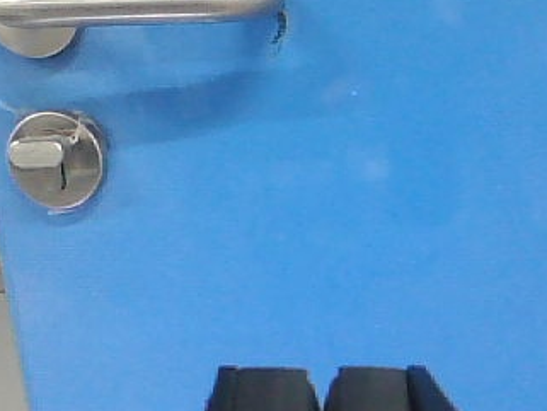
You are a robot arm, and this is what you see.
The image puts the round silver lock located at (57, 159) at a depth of 441 millimetres.
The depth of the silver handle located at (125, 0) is 373 millimetres.
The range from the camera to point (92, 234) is 467 millimetres.
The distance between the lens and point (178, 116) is 443 millimetres.
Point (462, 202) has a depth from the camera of 443 millimetres.
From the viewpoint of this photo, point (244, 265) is 465 millimetres away.
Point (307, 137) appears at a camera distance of 441 millimetres.
